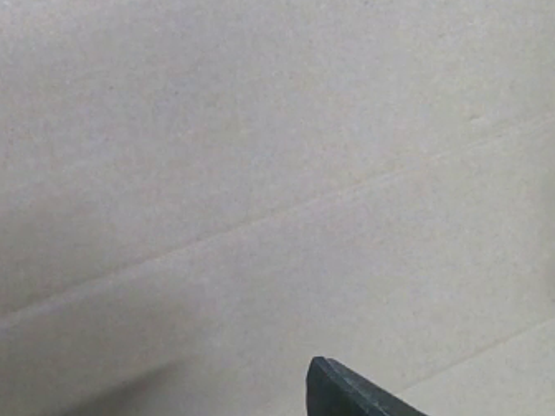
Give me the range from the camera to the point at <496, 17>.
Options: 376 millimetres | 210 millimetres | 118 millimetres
210 millimetres
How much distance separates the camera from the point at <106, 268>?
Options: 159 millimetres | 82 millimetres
159 millimetres
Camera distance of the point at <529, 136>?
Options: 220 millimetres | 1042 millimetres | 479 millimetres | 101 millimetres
220 millimetres
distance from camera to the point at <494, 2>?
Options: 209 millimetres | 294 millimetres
209 millimetres
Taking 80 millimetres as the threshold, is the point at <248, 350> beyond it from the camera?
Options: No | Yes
Yes
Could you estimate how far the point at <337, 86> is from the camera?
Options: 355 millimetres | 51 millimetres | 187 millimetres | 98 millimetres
187 millimetres
